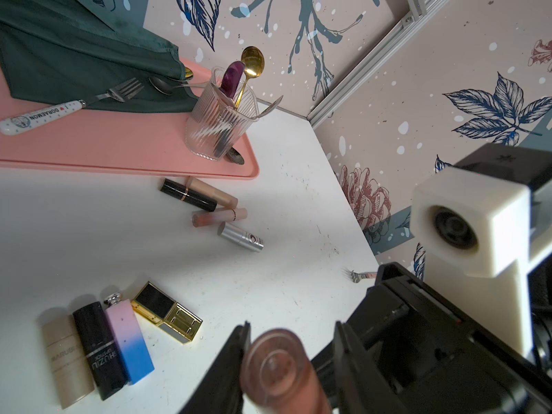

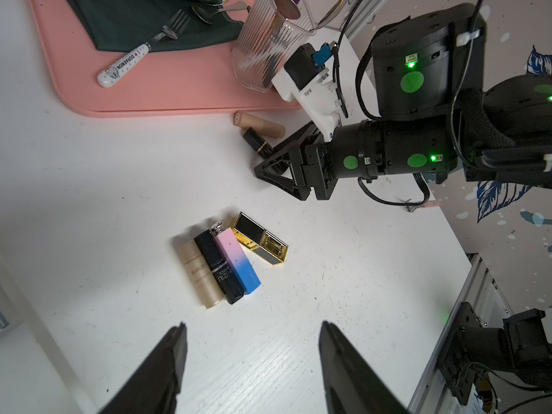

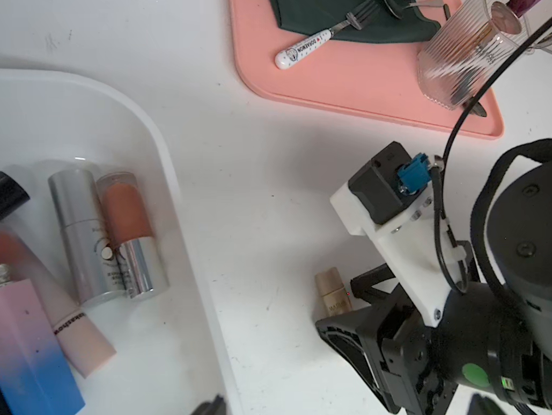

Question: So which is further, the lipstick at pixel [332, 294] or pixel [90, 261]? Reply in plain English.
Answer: Of the two, the lipstick at pixel [332, 294] and pixel [90, 261], the farther is the lipstick at pixel [332, 294].

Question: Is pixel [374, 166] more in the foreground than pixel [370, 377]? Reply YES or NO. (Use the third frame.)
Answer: YES

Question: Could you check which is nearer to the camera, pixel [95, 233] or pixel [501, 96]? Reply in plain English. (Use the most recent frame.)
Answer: Of the two, pixel [95, 233] and pixel [501, 96], the one nearest the camera is pixel [95, 233].

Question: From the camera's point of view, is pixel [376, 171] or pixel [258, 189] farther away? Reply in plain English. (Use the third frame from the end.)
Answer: As for pixel [258, 189] and pixel [376, 171], the farther away is pixel [376, 171].

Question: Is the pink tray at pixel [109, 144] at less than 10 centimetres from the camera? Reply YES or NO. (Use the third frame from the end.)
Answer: NO

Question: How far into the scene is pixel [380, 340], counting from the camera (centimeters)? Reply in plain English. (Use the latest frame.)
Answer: Along the camera's viewing axis, pixel [380, 340] is 19.9 centimetres out.

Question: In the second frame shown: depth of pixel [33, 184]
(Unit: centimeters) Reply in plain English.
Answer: In camera coordinates, pixel [33, 184] has a depth of 18.1 centimetres.

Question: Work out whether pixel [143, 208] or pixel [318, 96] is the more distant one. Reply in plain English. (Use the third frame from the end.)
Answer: Out of pixel [143, 208] and pixel [318, 96], the one further from the camera is pixel [318, 96].

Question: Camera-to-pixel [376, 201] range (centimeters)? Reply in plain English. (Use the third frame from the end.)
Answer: Along the camera's viewing axis, pixel [376, 201] is 74.5 centimetres out.

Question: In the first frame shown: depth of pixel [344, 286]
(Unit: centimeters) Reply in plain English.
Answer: Looking through the camera, pixel [344, 286] is about 52.0 centimetres away.

